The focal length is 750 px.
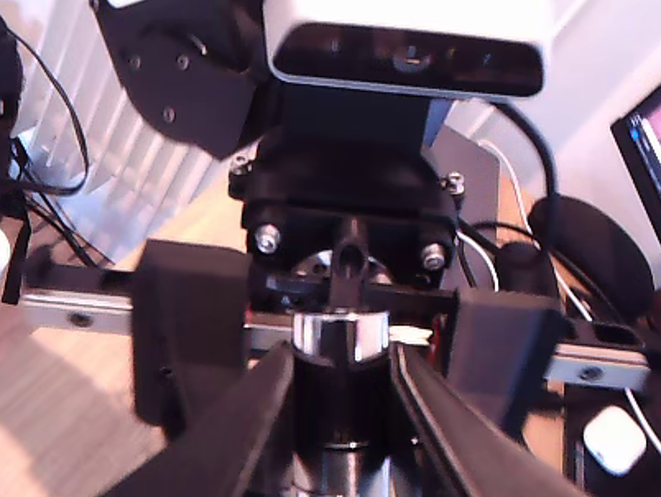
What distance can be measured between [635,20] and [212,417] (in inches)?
33.64

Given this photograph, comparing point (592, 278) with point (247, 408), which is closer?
point (247, 408)

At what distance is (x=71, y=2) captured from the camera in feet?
3.881

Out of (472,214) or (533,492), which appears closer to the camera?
(533,492)

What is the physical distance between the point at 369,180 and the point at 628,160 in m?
0.707

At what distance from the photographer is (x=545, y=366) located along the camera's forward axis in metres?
0.194

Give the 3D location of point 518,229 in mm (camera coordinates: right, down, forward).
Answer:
(199, -20, 792)

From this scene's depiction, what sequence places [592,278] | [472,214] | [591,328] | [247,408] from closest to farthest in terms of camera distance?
1. [247,408]
2. [591,328]
3. [472,214]
4. [592,278]

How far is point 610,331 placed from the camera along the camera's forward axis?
0.736 feet

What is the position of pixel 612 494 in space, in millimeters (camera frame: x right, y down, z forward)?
(236, 206, 646)

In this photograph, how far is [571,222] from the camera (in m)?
0.859

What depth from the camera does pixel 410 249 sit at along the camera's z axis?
0.693 feet

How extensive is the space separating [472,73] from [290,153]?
0.228 feet

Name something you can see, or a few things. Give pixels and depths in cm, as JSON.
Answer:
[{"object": "metallic laser pointer", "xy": [342, 339], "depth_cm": 12.3}]

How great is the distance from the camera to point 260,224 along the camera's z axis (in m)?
0.205

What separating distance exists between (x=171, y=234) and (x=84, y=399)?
0.153 m

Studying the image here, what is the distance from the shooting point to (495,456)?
0.092m

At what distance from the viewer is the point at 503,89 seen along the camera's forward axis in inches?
6.62
